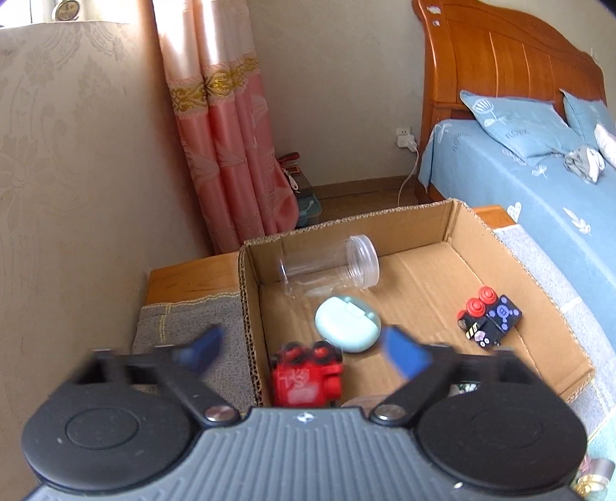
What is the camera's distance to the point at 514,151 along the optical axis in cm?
82.2

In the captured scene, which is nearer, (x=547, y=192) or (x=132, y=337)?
(x=132, y=337)

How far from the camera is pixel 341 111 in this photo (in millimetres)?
1180

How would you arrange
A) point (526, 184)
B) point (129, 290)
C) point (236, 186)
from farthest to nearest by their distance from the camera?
point (526, 184) > point (236, 186) > point (129, 290)

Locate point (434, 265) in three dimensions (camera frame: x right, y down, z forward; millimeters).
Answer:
(147, 16, 315)

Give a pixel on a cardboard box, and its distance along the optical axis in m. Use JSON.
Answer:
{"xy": [456, 232], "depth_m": 0.322}

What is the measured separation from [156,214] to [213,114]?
8.64 inches

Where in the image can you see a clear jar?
(328,267)

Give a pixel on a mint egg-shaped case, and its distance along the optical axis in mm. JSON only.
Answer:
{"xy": [347, 323], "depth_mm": 241}

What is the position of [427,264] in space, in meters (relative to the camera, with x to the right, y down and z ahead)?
(0.139, 0.016, 0.317)

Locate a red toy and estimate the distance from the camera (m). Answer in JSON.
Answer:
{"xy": [308, 377], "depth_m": 0.180}

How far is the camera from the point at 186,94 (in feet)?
1.415

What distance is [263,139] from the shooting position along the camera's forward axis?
869mm

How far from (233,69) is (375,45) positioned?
0.830 meters

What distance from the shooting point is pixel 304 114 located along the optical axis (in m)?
1.160

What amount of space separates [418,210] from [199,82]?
0.426 meters

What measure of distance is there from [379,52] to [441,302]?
118.4 centimetres

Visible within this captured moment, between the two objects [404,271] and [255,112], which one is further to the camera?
[255,112]

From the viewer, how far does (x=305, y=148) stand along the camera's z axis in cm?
126.6

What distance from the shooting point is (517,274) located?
22.6 centimetres

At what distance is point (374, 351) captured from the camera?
24.2 cm
